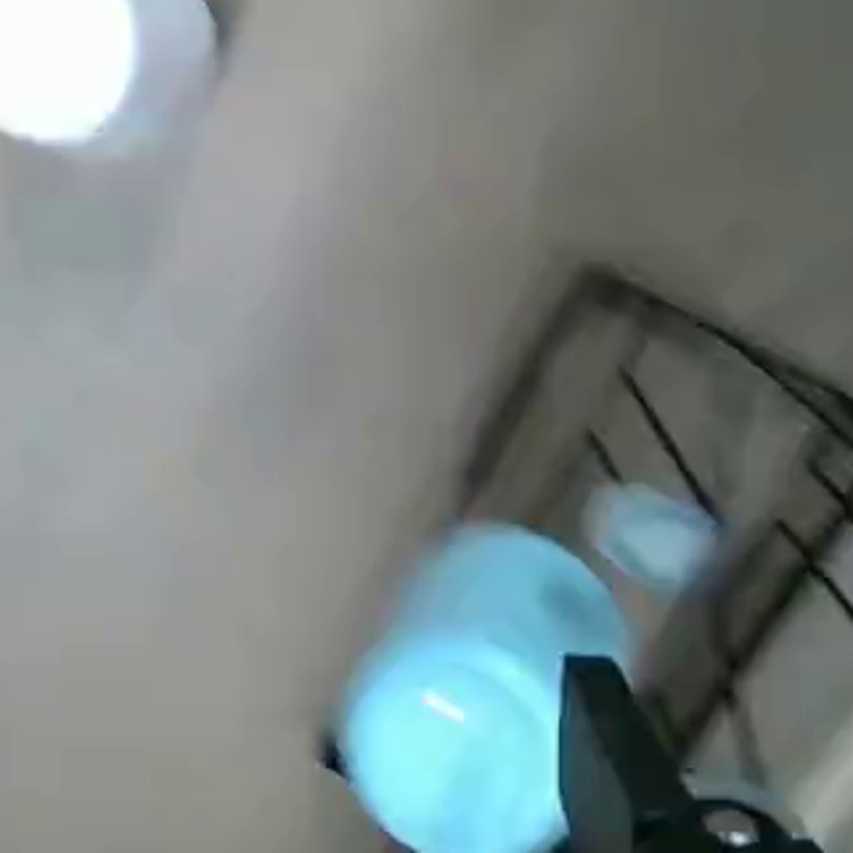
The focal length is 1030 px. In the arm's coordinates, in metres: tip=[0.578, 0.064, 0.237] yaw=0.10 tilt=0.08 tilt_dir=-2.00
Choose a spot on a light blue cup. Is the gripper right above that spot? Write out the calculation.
Light blue cup: pixel (454, 700)
Spot straight below the gripper: (334, 349)
Error right in the image: about 0.034 m
Error up in the image: about -0.050 m
Image right, in the arm's axes = (cos(yaw), sin(yaw)) = (cos(0.10), sin(0.10)) = (0.995, 0.100)
Image up, in the arm's axes = (-sin(yaw), cos(yaw)) = (-0.100, 0.995)
Move = error right * image right + error up * image up = 0.034 * (0.995, 0.100) + (-0.050) * (-0.100, 0.995) = (0.039, -0.046) m
Target = tip + move = (0.578, 0.064) + (0.039, -0.046) = (0.617, 0.018) m
Length of the move = sqrt(0.039^2 + (-0.046)^2) = 0.060 m
Lined up (within 0.02 m)? 0.060 >= 0.02, so no
